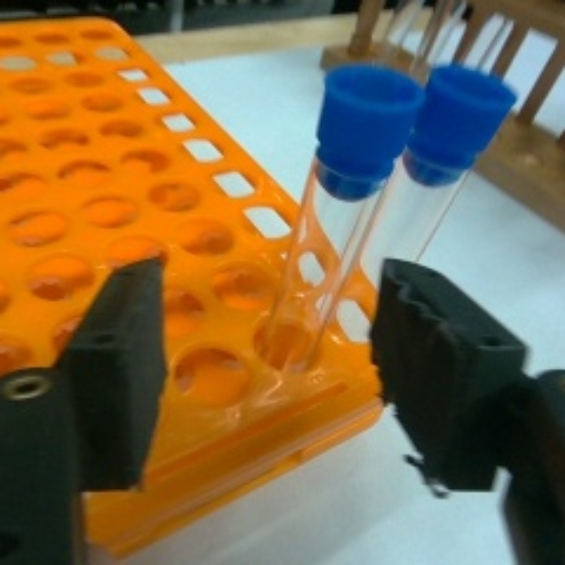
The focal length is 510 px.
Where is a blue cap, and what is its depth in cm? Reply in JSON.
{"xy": [375, 97], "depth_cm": 8.6}
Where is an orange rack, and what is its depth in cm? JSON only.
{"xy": [55, 170], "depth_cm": 17.3}
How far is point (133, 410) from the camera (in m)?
0.07
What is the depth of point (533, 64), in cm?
44.7
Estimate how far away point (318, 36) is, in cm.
48.7
